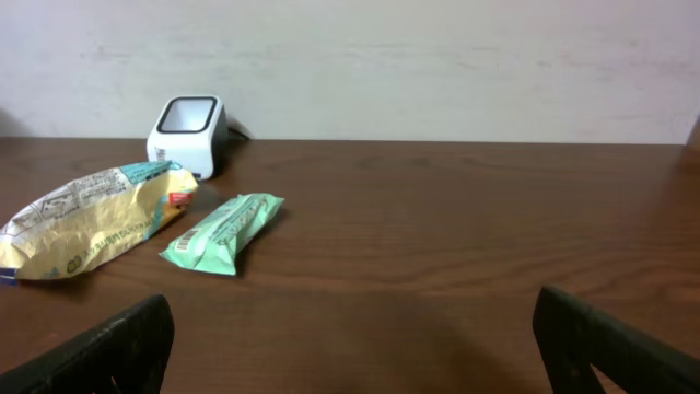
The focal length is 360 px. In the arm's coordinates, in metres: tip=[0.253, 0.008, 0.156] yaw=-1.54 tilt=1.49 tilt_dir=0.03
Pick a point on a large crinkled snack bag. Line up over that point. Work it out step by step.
Large crinkled snack bag: pixel (101, 213)
Where the gripper would land: below the image
Error right in the image ≈ -0.243 m
Error up in the image ≈ 0.224 m
Image right, in the arm's axes = (cos(yaw), sin(yaw)) = (cos(-1.54), sin(-1.54)) = (0.031, -1.000)
Image up, in the arm's axes = (-sin(yaw), cos(yaw)) = (1.000, 0.031)
Move = error right * image right + error up * image up = -0.243 * (0.031, -1.000) + 0.224 * (1.000, 0.031) = (0.216, 0.250) m
Goal = tip + move = (0.253, 0.008) + (0.216, 0.250) = (0.469, 0.258) m
Length of the move = sqrt(0.216^2 + 0.250^2) = 0.330 m
Lined up before the move (within 0.02 m)? 0.330 >= 0.02, so no
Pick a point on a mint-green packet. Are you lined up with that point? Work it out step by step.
Mint-green packet: pixel (202, 251)
Where the gripper would land: below the image
Error right in the image ≈ -0.136 m
Error up in the image ≈ 0.193 m
Image right, in the arm's axes = (cos(yaw), sin(yaw)) = (cos(-1.54), sin(-1.54)) = (0.031, -1.000)
Image up, in the arm's axes = (-sin(yaw), cos(yaw)) = (1.000, 0.031)
Move = error right * image right + error up * image up = -0.136 * (0.031, -1.000) + 0.193 * (1.000, 0.031) = (0.189, 0.142) m
Goal = tip + move = (0.253, 0.008) + (0.189, 0.142) = (0.442, 0.150) m
Length of the move = sqrt(0.189^2 + 0.142^2) = 0.236 m
Lined up (within 0.02 m)? 0.236 >= 0.02, so no
